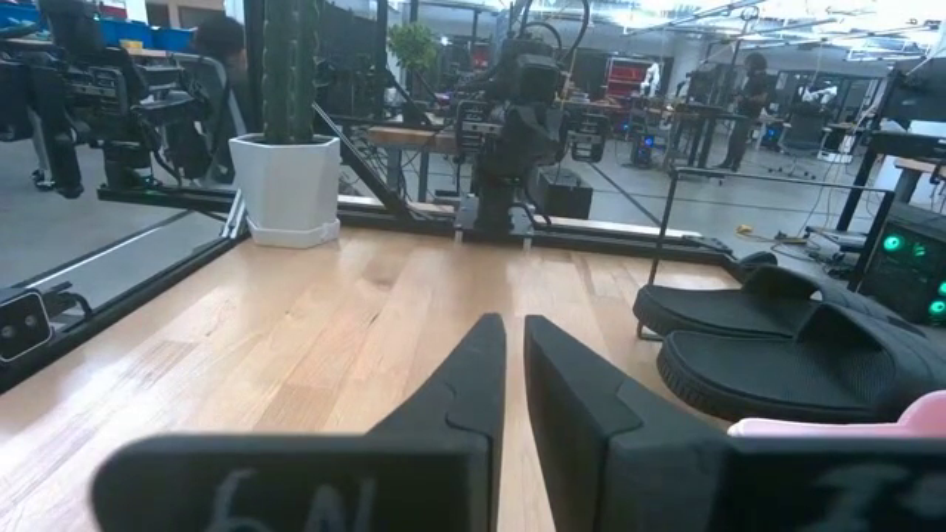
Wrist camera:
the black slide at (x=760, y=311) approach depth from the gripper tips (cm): 28.5
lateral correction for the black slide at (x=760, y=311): right
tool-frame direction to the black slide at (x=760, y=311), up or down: down
